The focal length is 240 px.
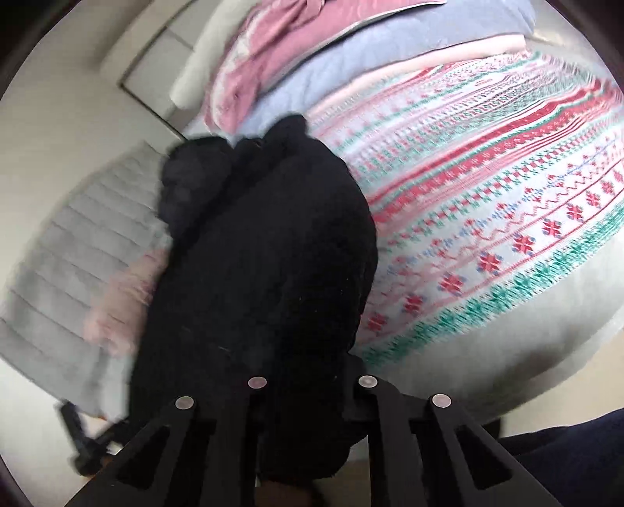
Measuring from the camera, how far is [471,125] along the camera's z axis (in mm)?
192

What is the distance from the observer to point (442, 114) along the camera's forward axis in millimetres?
232

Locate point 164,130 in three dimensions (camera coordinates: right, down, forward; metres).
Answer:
(-1.296, -1.210, 1.531)

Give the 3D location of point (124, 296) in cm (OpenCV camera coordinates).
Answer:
(-53.7, 7.4, 52.6)

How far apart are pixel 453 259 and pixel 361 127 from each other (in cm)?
29.3

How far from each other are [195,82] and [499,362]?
0.864 meters

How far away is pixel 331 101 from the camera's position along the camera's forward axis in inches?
18.94

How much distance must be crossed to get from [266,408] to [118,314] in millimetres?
686

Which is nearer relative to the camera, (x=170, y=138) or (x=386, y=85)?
(x=386, y=85)

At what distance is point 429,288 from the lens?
162 mm

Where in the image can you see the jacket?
(265, 273)

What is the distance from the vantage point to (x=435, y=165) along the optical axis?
0.203 meters

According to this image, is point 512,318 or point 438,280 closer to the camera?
point 512,318

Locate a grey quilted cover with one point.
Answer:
(78, 249)

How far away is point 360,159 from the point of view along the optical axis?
0.959 ft

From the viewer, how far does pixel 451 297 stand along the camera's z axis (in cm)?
14.9

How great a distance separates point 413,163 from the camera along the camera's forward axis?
22.5cm

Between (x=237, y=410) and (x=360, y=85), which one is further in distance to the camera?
(x=360, y=85)

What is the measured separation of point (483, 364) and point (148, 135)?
7.130 ft
